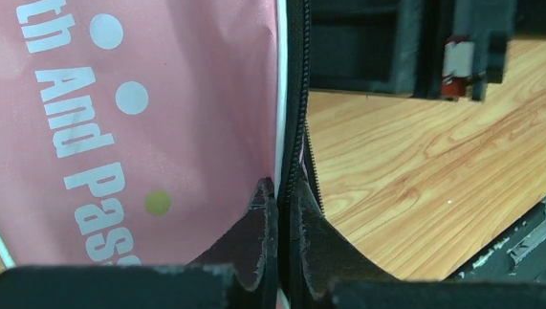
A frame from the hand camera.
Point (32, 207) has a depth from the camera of 160 millimeters.
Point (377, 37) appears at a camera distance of 129 millimeters.
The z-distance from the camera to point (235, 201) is 173 millimeters.
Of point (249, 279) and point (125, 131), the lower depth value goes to point (249, 279).
